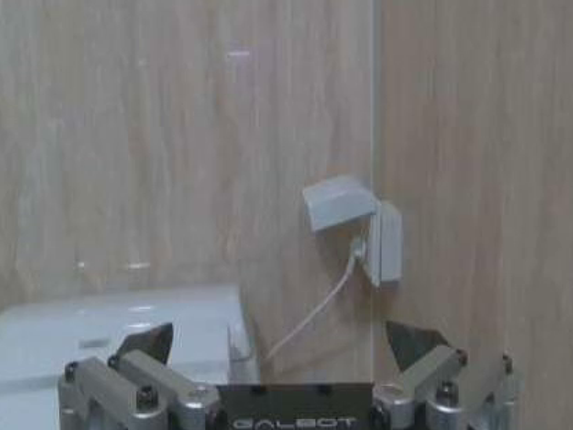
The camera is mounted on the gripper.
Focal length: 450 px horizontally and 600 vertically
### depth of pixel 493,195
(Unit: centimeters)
Roughly 49.7 centimeters.

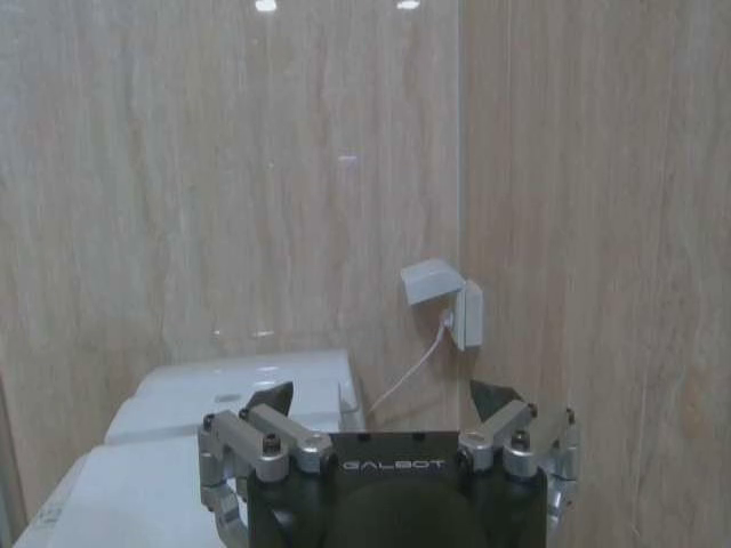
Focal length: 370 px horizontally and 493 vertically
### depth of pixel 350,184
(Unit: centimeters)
Roughly 83.0 centimeters.

